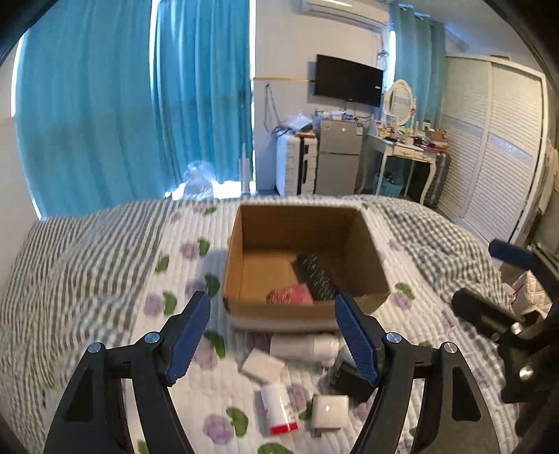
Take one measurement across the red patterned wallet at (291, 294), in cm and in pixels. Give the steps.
True size ~ 7.1 cm
Endpoints: (268, 294), (310, 294)
Size in the image = 310 - 268 = 42 px
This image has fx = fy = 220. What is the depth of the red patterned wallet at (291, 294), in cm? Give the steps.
Distance = focal length * true size / size in the image = 220 * 7.1 / 42 = 37.2 cm
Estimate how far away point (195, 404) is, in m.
0.209
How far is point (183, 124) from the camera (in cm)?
177.0
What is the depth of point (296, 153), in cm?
163.3
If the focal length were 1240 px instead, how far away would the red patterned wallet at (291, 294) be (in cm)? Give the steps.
Distance = focal length * true size / size in the image = 1240 * 7.1 / 42 = 209.6 cm
